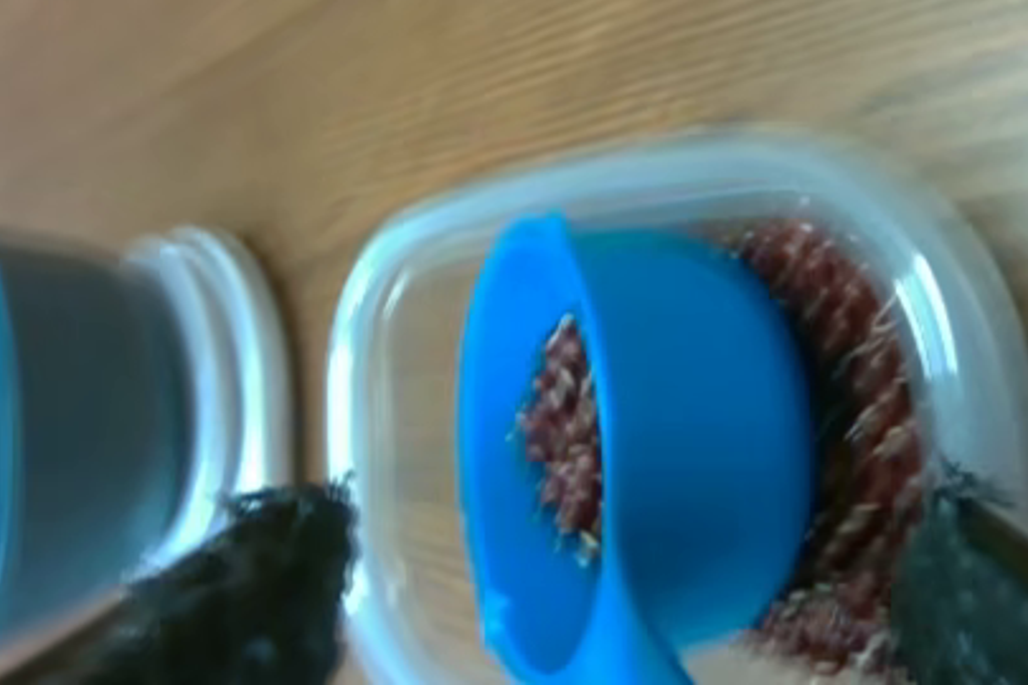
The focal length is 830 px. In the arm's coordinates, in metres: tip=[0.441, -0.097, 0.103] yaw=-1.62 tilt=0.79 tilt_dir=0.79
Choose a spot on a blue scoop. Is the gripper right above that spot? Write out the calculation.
Blue scoop: pixel (689, 346)
Going straight down, the gripper lands at: (857, 441)
Offset right in the image ≈ -0.017 m
Offset up in the image ≈ 0.017 m
Image right, in the arm's axes = (cos(yaw), sin(yaw)) = (cos(-1.62), sin(-1.62)) = (-0.049, -0.999)
Image up, in the arm's axes = (-sin(yaw), cos(yaw)) = (0.999, -0.049)
Move = offset right × image right + offset up × image up = -0.017 × (-0.049, -0.999) + 0.017 × (0.999, -0.049) = (0.018, 0.016) m
Target = tip + move = (0.441, -0.097) + (0.018, 0.016) = (0.459, -0.081) m
Distance to move = √(0.018² + 0.016²) = 0.024 m
Lined up (within 0.02 m)? 0.024 ≥ 0.02, so no
